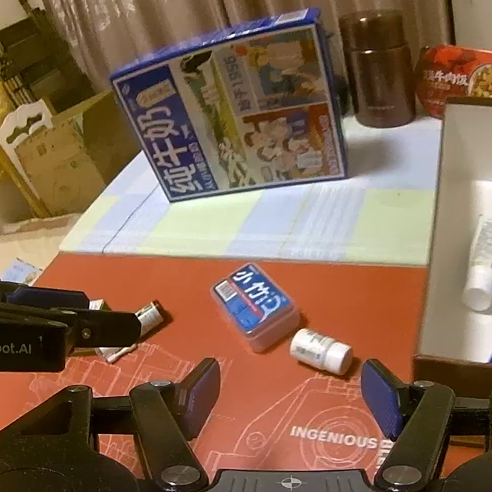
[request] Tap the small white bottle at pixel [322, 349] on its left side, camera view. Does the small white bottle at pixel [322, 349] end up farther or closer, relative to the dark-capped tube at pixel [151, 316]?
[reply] farther
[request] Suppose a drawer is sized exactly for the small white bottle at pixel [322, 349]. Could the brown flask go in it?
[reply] no
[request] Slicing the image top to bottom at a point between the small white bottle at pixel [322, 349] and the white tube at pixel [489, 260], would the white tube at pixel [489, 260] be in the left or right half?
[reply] right
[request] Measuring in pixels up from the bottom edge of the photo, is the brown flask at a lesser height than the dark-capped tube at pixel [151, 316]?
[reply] no
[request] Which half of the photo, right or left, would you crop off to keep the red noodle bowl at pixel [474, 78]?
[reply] left
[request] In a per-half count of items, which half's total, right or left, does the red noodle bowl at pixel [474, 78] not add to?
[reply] left
